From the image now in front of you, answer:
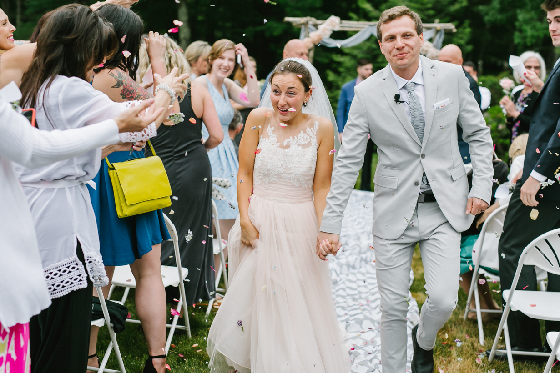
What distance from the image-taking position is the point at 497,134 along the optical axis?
9328mm

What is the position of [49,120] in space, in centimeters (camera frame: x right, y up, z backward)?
(-97, 28, -229)

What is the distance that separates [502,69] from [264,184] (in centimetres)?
2122

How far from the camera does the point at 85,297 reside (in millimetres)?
2403

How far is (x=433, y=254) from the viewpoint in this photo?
2.95m

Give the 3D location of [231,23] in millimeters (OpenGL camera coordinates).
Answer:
(-1728, 5815, -19157)

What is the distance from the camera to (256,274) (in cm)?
317

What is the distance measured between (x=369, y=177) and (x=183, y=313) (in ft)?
20.0

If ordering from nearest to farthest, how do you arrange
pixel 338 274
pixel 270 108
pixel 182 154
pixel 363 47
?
pixel 270 108 < pixel 182 154 < pixel 338 274 < pixel 363 47

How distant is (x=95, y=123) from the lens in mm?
2274

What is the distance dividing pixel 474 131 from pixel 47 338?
8.03 ft

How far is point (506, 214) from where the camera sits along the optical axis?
3758mm

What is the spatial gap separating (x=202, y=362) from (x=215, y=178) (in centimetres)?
199

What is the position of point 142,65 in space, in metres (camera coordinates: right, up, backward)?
(-1.05, 0.93, -4.13)

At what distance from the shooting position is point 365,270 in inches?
218

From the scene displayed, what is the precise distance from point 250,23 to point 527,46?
968cm

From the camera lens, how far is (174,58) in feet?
13.4

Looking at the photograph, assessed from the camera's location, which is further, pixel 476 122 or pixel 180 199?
pixel 180 199

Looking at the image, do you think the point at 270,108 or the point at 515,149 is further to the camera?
the point at 515,149

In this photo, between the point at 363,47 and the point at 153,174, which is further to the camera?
the point at 363,47

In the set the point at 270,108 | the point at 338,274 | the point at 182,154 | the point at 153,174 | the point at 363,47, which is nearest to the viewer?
the point at 153,174

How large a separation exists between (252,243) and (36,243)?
1.53m

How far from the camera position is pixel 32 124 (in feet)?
7.09
